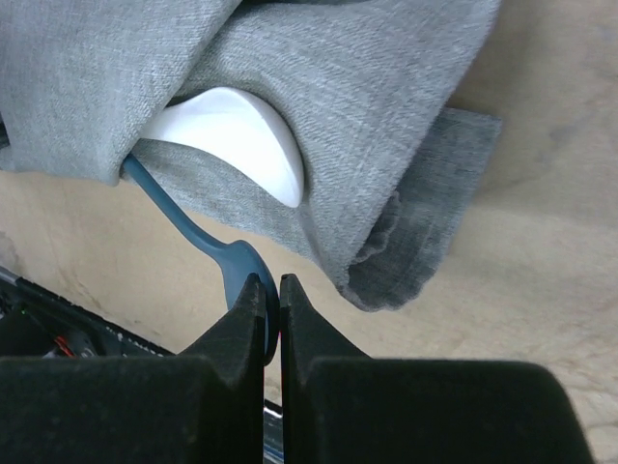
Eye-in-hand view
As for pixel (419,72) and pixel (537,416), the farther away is pixel (419,72).
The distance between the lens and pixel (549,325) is 168 millimetres.
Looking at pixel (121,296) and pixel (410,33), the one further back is pixel (121,296).
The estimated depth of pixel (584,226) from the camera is 142 millimetres.
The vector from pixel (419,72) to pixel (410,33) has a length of 11 millimetres.
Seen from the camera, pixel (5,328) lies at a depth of 412 millimetres.
